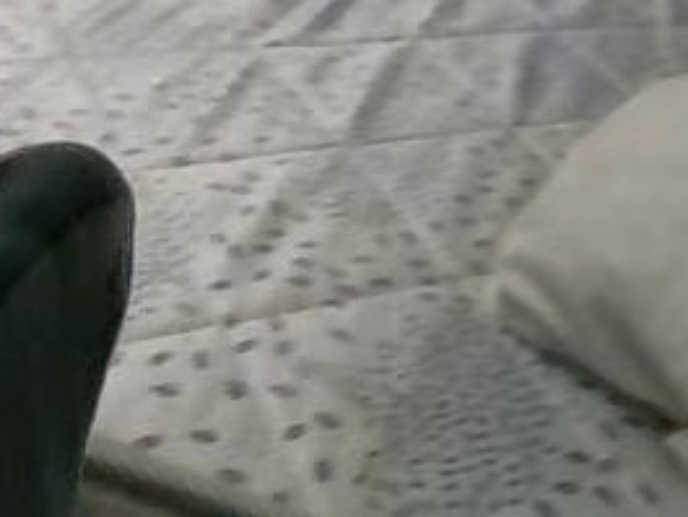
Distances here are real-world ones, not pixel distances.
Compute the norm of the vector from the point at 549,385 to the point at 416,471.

Around 0.069 meters

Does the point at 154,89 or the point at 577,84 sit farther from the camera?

The point at 577,84

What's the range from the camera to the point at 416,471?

Around 0.348 meters

